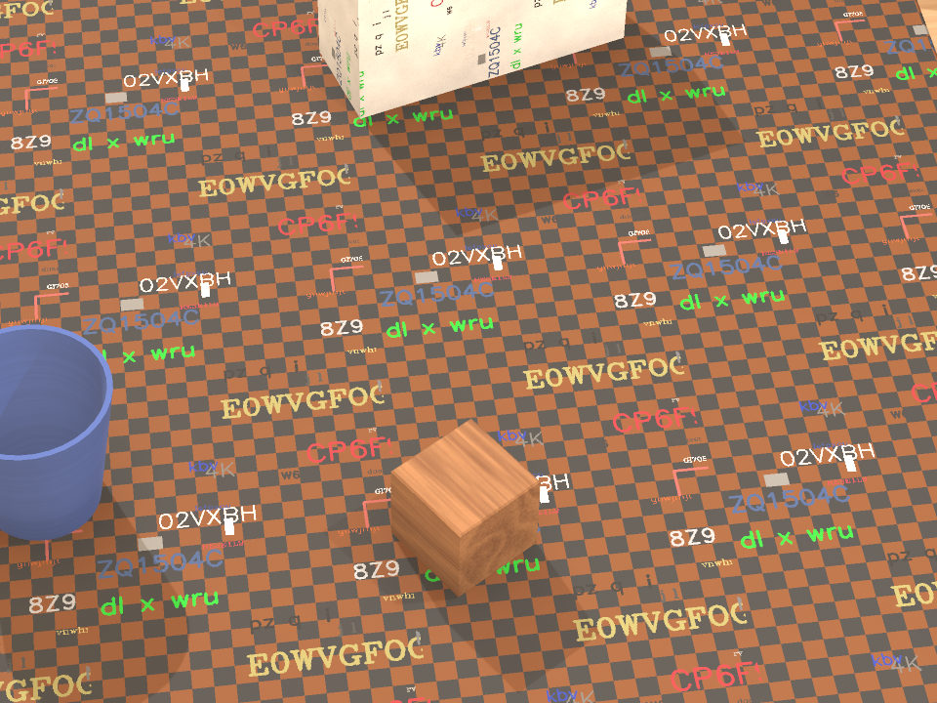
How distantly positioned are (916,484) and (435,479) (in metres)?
0.26

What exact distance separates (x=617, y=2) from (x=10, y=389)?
0.45 metres

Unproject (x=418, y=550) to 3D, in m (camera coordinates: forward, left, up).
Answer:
(1.326, 0.025, -0.101)

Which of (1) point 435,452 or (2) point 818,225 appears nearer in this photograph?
(1) point 435,452

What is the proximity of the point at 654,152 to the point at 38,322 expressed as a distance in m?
0.37

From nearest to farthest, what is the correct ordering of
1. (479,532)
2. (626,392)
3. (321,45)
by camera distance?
(479,532), (626,392), (321,45)

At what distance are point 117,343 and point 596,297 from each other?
26.4 centimetres

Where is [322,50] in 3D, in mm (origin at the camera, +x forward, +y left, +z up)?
(1563, 87, 180)

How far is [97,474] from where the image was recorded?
1318mm

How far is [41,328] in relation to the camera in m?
1.32

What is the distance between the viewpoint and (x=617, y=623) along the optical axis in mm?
1309

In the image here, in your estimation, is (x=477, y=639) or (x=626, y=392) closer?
(x=477, y=639)

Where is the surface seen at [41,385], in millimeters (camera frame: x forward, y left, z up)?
(1341, 219, -17)

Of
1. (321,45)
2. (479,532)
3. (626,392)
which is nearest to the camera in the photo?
(479,532)

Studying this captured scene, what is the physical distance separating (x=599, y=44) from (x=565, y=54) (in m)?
0.02

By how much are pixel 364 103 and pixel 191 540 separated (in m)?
0.32

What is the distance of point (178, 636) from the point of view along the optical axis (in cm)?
129.9

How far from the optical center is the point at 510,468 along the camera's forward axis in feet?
4.28

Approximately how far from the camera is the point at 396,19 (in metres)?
1.49

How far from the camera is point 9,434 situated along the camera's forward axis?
135.5 cm

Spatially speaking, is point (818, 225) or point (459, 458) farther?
point (818, 225)

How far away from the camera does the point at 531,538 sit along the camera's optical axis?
1332 mm

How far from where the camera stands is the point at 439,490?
1294 millimetres
